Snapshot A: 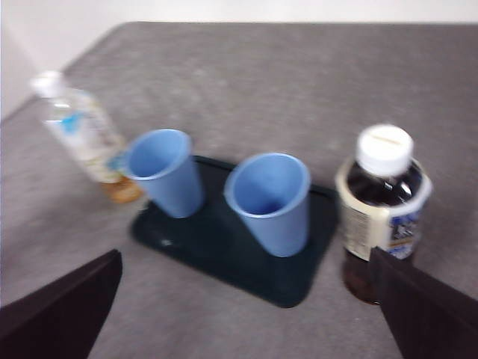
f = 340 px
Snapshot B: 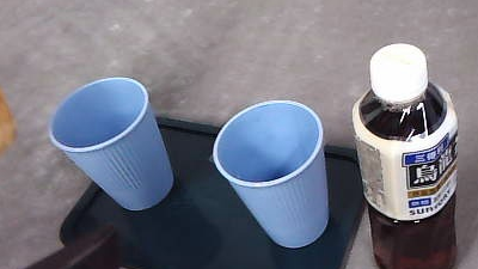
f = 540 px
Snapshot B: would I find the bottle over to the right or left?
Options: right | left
right
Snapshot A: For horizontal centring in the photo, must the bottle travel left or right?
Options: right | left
left
